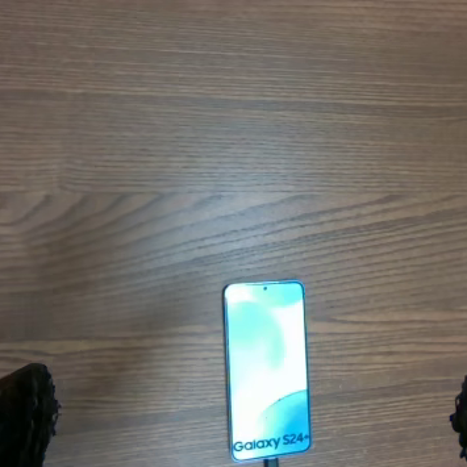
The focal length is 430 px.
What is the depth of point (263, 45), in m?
0.418
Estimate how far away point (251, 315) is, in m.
0.389
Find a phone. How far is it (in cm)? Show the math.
Position in the image: (265, 304)
Endpoints: (228, 372), (307, 369)
Size in the image = √((307 − 228)² + (372 − 369)²) = 79 px
Actual size ≈ 7.3 cm
Depth = focal length × actual size / size in the image = 430 × 7.3 / 79 = 39.7 cm
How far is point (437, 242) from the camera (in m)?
0.451
